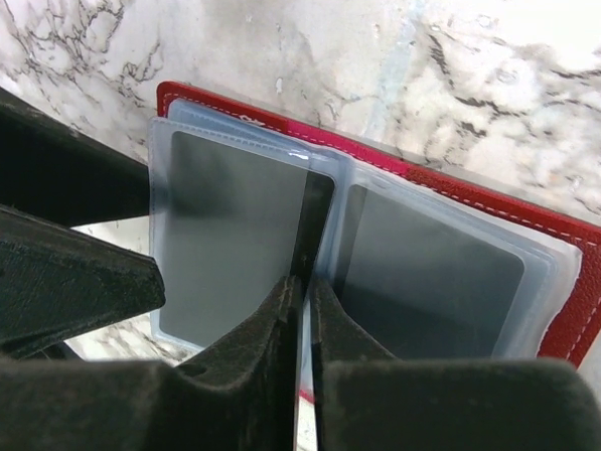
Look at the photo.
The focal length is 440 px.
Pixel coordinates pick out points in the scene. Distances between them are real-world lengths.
[request] dist the spot at pixel x=72, y=209 to the spot at pixel x=239, y=15?
[reply] 8.4 cm.
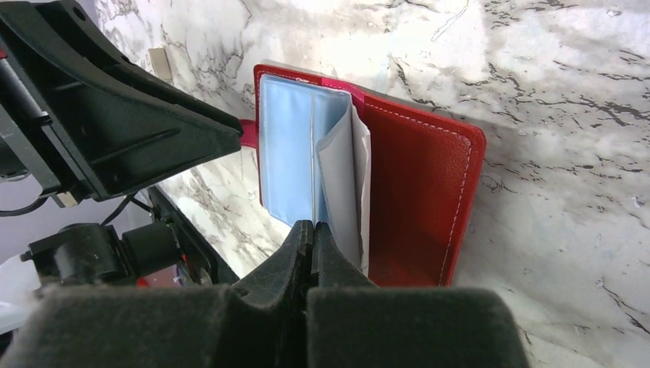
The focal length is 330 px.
[request] dist the spot at pixel x=415, y=236 to the spot at pixel x=460, y=217?
[reply] 2.6 cm.
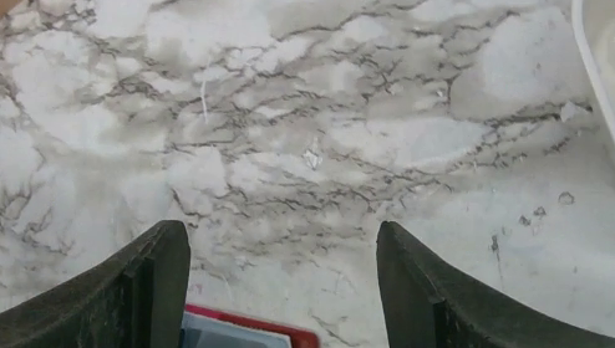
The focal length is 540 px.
[request] dist the spot at pixel x=564, y=332 to the spot at pixel x=101, y=39?
[reply] 35.2 cm.
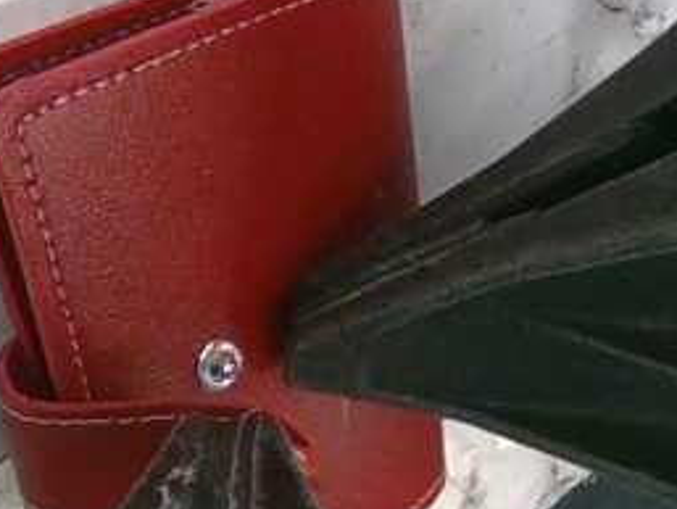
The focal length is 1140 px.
[request] dist the spot at pixel x=177, y=109 to the spot at pixel x=380, y=106?
[reply] 3.8 cm.
